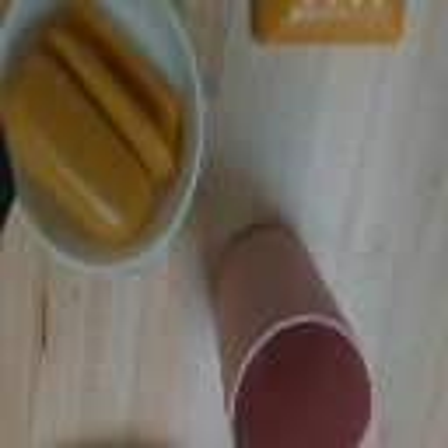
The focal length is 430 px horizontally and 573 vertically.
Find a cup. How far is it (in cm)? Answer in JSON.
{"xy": [295, 372], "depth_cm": 28.3}
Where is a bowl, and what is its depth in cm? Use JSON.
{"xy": [152, 29], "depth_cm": 26.4}
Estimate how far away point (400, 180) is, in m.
0.302
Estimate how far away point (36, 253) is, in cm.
28.6
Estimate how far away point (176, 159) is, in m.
0.267
